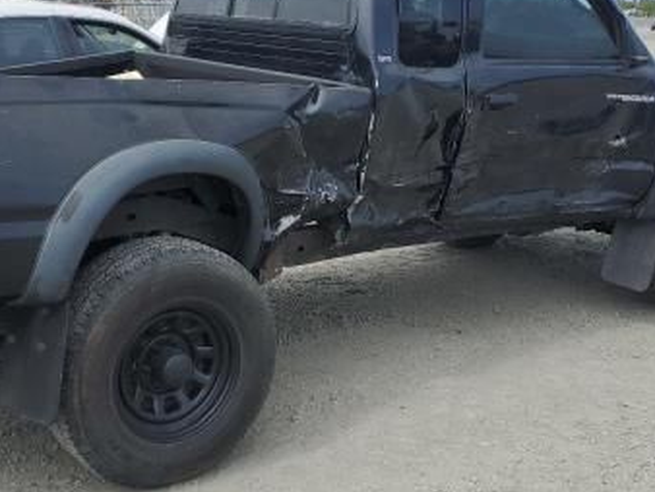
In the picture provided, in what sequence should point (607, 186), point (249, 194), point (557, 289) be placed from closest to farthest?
point (249, 194) < point (607, 186) < point (557, 289)

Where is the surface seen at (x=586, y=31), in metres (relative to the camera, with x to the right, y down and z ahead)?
(1.24, -1.04, 5.07)

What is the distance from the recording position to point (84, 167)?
3.19 m

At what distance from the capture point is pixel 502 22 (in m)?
4.67

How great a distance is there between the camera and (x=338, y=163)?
404 cm

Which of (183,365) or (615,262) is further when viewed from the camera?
(615,262)

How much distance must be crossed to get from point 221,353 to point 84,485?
656mm

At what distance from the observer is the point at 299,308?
554 centimetres

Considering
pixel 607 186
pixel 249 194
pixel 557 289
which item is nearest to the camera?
pixel 249 194

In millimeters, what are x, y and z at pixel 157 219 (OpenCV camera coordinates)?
(-608, -94, 3661)

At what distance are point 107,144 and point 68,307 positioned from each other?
0.53 m

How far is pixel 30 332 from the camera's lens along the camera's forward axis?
3279mm

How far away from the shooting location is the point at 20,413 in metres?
3.25

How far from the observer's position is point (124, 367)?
341 centimetres

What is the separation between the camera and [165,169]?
336 centimetres

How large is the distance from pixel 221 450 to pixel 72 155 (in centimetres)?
118

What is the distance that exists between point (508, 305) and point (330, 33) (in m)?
2.16

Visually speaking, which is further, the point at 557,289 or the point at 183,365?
the point at 557,289

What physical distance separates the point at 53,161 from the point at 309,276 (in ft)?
10.4

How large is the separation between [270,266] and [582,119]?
175 cm

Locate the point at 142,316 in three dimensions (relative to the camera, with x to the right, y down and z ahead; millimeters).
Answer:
(-599, 229, 3307)

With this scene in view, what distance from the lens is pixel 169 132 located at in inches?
136
